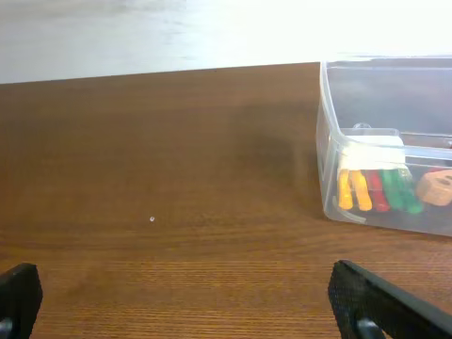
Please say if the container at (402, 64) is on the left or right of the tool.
The container at (402, 64)? right.
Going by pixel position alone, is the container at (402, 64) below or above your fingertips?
In the picture, the container at (402, 64) is above the fingertips.
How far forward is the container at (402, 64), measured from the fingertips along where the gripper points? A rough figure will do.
Around 28 centimetres forward.
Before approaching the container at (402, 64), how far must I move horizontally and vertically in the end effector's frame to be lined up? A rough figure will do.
Go 24 centimetres right and 3 centimetres up.
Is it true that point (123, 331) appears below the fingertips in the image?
Yes.
